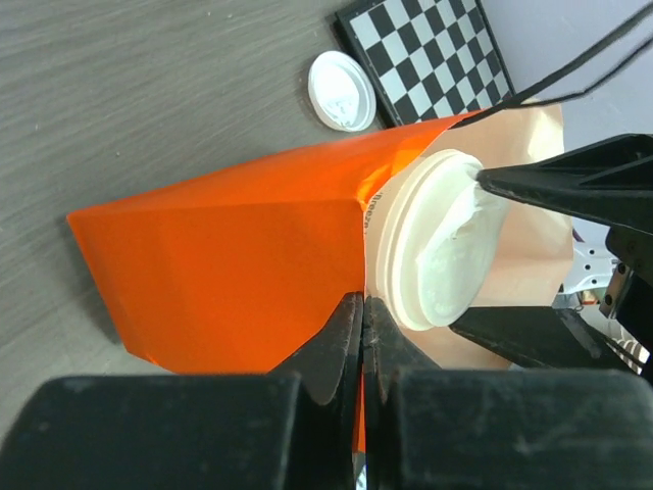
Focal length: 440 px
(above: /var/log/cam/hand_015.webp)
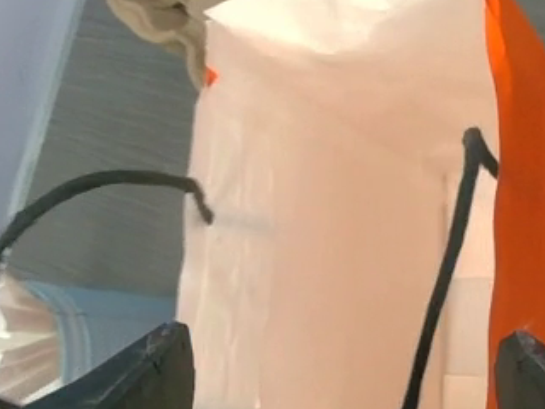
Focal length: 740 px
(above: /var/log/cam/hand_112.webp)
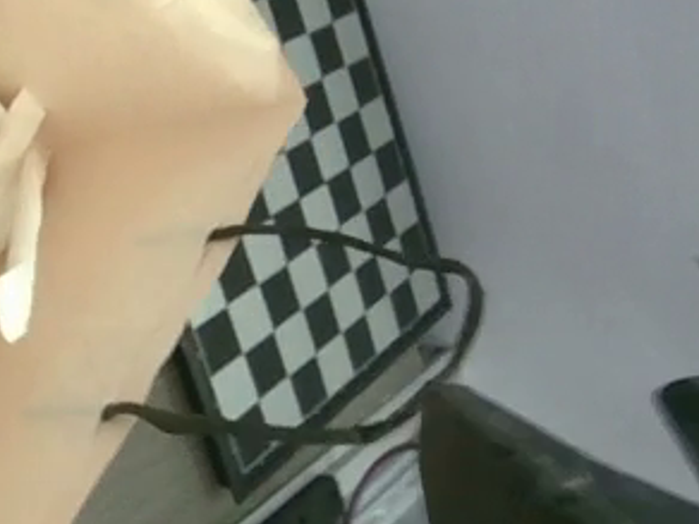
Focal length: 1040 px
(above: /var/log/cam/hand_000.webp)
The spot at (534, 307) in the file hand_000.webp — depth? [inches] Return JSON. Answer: {"result_in": 35}
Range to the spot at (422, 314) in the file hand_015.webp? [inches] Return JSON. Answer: {"result_in": 8}
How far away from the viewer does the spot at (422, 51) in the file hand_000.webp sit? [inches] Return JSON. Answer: {"result_in": 34}
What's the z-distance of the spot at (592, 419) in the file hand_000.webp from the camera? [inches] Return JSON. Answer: {"result_in": 36}
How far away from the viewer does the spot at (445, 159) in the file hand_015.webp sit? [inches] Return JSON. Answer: {"result_in": 7}
